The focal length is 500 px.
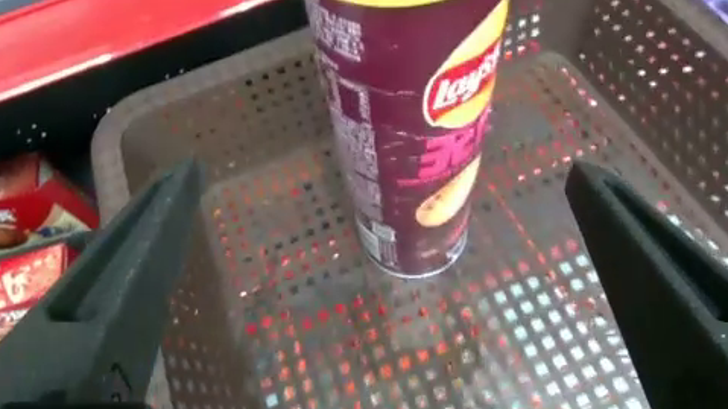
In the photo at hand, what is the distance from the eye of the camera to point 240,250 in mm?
346

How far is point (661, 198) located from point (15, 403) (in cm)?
37.8

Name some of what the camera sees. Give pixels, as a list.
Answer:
- maroon chip can (409, 96)

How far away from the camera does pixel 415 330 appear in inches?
12.54

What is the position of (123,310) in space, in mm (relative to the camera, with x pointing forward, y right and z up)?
(81, -40, -18)

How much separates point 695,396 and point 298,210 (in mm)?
291

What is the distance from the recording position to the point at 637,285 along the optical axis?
0.097m

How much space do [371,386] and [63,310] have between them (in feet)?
0.827

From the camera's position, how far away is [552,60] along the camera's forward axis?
39.5cm

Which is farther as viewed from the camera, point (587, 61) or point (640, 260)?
point (587, 61)

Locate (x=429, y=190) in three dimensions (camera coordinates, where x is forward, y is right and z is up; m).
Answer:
(0.232, 0.031, 0.006)

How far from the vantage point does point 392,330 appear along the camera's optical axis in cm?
31.9

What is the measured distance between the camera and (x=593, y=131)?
369mm

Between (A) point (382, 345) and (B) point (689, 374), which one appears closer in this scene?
(B) point (689, 374)

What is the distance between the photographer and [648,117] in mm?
352

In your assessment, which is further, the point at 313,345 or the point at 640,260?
the point at 313,345

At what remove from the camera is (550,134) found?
371 millimetres

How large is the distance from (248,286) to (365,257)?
0.083m
